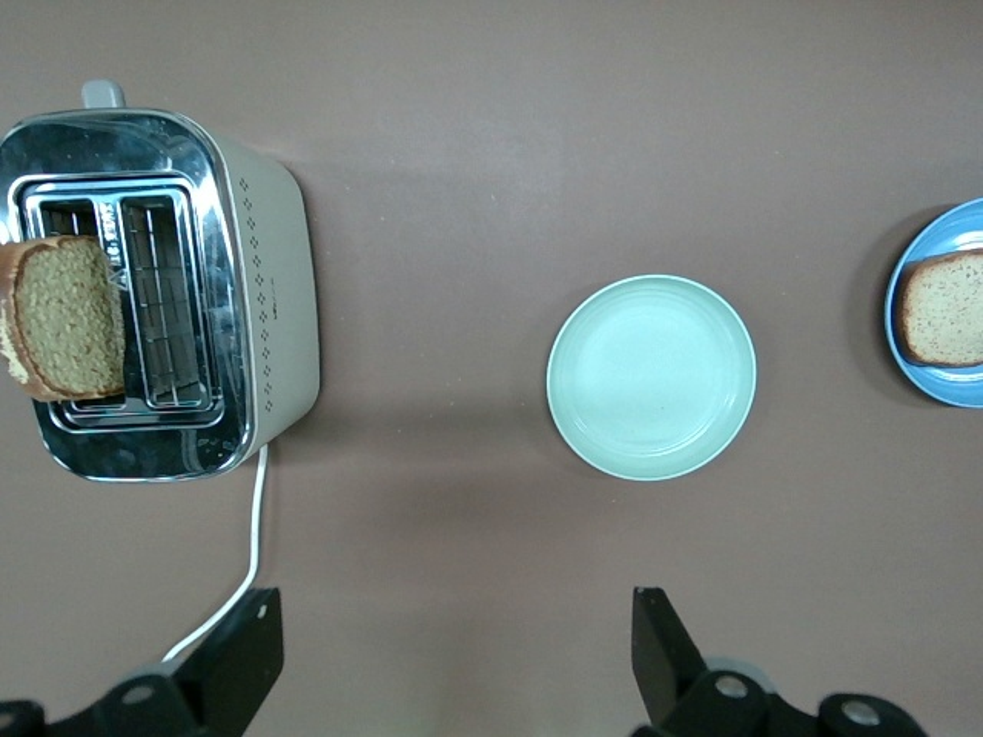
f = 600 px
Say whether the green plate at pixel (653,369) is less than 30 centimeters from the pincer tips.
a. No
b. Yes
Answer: a.
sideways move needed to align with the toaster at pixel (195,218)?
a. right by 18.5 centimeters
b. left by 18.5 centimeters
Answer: b.
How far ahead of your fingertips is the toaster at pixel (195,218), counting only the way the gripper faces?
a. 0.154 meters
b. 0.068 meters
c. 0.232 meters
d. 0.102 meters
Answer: c.
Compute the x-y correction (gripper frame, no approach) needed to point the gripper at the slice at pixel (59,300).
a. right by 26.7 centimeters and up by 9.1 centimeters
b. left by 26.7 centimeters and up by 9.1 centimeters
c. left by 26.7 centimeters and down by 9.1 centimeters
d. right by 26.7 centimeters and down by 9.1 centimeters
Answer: b.
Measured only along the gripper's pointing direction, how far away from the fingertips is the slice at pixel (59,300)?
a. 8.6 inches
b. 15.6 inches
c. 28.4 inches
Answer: a.
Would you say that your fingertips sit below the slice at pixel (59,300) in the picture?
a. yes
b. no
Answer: a.
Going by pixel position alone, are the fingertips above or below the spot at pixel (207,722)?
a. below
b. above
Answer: b.
